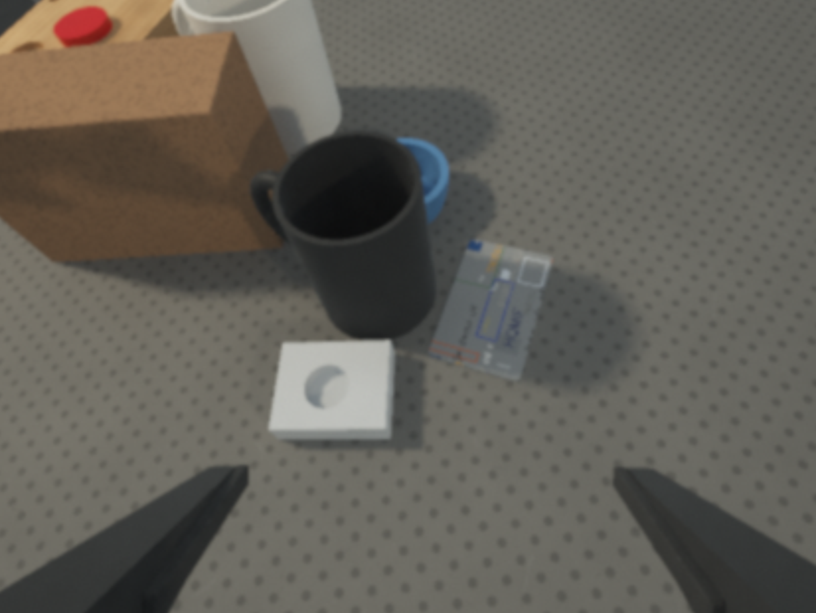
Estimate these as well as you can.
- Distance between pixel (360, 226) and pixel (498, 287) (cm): 9.3
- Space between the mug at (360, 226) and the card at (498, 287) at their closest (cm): 0.7
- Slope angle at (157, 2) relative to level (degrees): 0
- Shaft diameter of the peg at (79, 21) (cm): 4.5
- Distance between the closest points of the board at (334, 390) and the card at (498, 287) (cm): 2.0
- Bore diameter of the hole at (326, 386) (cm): 2.5
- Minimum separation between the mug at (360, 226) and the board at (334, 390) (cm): 0.7
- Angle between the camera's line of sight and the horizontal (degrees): 60
